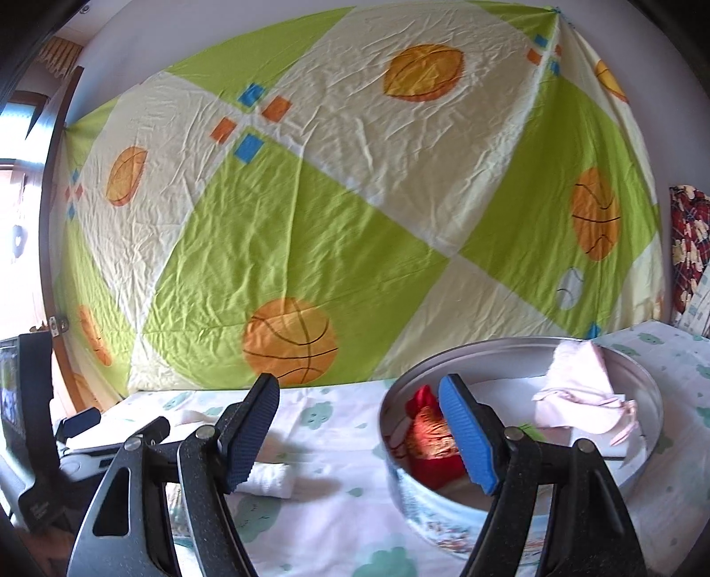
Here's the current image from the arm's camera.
1. What's the 3D distance the spot at pixel column 399, row 506 to the spot at pixel column 156, row 127 in cm? Leave out the unit.
65
2. At what distance from the camera does the spot at pixel column 399, row 506 appear in cm? Leave out the unit.
17
3. Compute the depth of the spot at pixel column 283, row 503 in camera coordinates. Report lengths in cm. Leave out the unit.
19
4. When you look at this picture and think about how far things are from the camera, which would you say is nearer, the spot at pixel column 397, row 501 or the spot at pixel column 450, row 172?
spot at pixel column 397, row 501
5. how far away is the spot at pixel column 450, row 172 from the spot at pixel column 223, row 150
Report lengths in cm. Leave out the unit.
33
6. Camera-to-spot at pixel column 223, row 150 range in cm? Leave out the unit.
32
